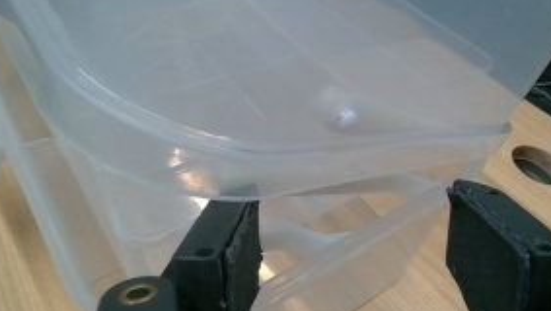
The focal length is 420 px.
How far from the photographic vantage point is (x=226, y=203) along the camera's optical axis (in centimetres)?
9.4

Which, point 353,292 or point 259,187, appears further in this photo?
point 353,292

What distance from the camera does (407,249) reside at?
0.223m

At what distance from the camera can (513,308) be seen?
2.65 inches

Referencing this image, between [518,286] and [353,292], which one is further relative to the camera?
[353,292]

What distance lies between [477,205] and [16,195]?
10.82 inches

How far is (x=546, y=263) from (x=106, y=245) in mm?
238

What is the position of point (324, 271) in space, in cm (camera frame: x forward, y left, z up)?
(15.0, -1.8, -4.2)

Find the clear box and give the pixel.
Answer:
[230,67]

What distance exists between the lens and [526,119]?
1.301 feet

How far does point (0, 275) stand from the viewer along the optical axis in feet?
0.771

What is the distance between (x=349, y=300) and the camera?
0.712ft

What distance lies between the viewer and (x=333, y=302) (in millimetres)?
205

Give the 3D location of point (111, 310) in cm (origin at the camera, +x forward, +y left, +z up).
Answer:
(6.3, 2.4, -2.3)

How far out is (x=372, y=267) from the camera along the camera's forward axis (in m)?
0.210

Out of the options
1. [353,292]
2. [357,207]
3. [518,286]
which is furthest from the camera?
[357,207]

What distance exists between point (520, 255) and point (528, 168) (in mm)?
331

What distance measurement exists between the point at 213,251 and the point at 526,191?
0.326 meters
